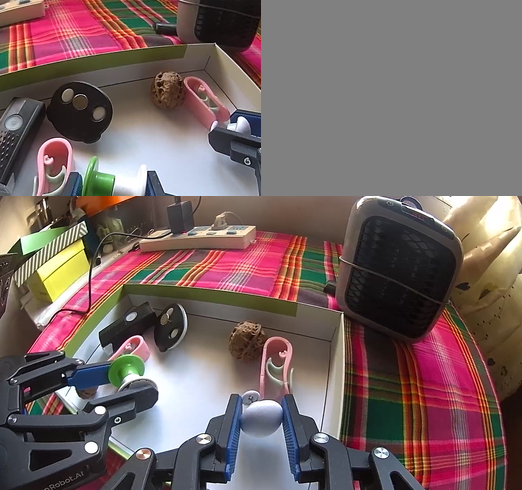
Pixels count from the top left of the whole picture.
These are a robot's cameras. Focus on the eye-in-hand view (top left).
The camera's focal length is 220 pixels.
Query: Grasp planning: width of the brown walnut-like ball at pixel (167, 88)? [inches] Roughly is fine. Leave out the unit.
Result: 1
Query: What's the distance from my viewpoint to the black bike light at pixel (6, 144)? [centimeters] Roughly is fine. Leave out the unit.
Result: 12
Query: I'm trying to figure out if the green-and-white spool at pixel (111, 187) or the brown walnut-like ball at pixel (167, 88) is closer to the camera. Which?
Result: green-and-white spool
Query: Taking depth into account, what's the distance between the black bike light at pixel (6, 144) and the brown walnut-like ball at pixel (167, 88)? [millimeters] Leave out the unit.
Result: 118
